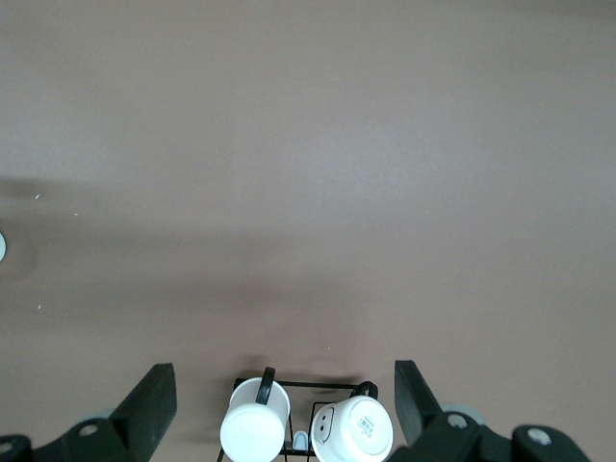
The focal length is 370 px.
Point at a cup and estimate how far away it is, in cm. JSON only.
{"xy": [253, 425], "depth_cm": 49.5}
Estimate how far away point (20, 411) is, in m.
0.64
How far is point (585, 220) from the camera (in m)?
0.62
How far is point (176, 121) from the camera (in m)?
0.60
